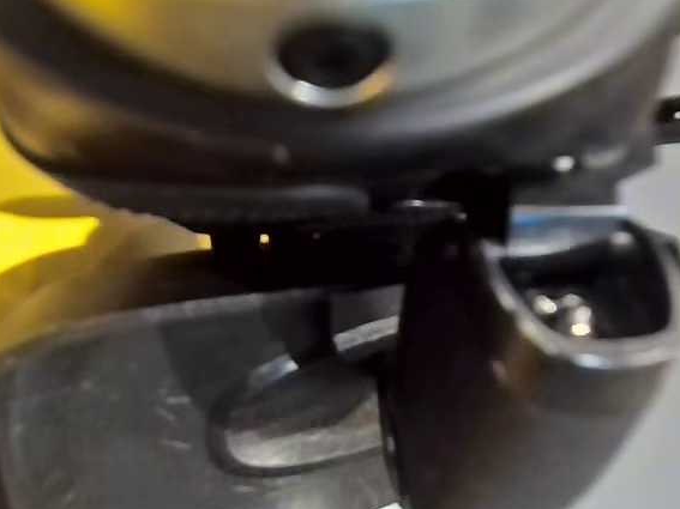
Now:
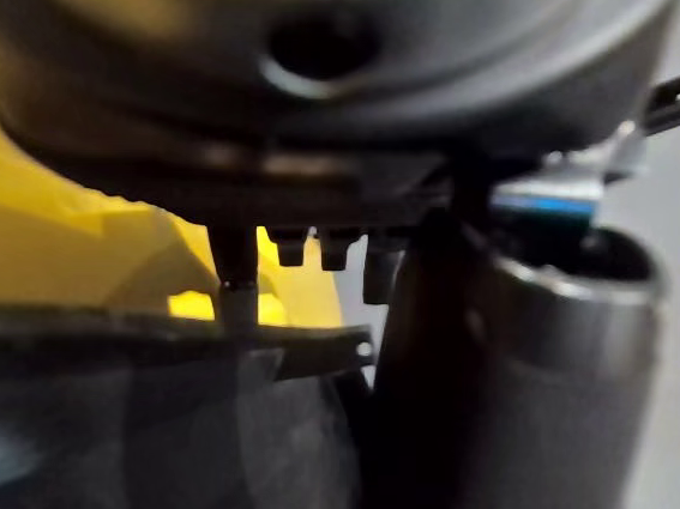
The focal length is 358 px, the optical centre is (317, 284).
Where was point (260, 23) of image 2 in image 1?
on the gripper
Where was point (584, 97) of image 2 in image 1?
on the gripper
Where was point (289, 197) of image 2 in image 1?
on the gripper
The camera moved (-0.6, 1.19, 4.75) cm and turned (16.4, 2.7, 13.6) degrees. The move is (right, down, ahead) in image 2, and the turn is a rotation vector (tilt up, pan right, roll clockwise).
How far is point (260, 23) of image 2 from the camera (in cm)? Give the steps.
In image 1: it moves with the camera, so can't triangulate
Depth ≈ 3.9 cm
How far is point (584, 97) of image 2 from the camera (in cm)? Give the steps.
In image 1: it moves with the camera, so can't triangulate
Depth ≈ 4.3 cm
